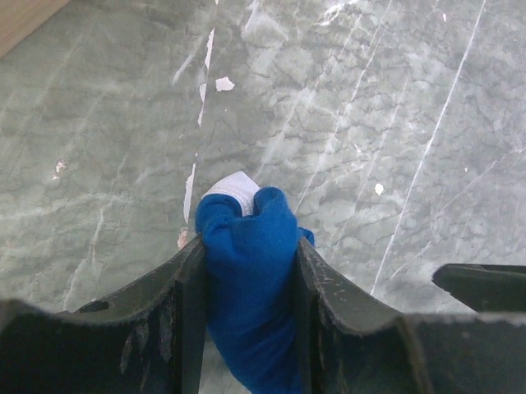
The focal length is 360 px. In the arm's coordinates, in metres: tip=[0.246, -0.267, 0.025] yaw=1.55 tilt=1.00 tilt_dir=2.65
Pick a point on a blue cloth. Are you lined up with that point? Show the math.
Blue cloth: at (250, 242)
Going straight down, the gripper lands at: (253, 240)
Offset right in the picture: about -0.010 m
Offset up in the picture: about 0.002 m
Picture right, in the arm's axes = (cos(yaw), sin(yaw)) = (cos(1.55), sin(1.55)) = (0.021, 1.000)
Picture up, in the arm's axes = (-sin(yaw), cos(yaw)) = (-1.000, 0.021)
Move = offset right * picture right + offset up * picture up = -0.010 * (0.021, 1.000) + 0.002 * (-1.000, 0.021) = (-0.002, -0.010) m
Goal = tip + move = (0.246, -0.267) + (-0.002, -0.010) = (0.244, -0.277) m
Distance to move = sqrt((-0.002)^2 + (-0.010)^2) = 0.010 m
Lined up (within 0.02 m)? 0.010 < 0.02, so yes
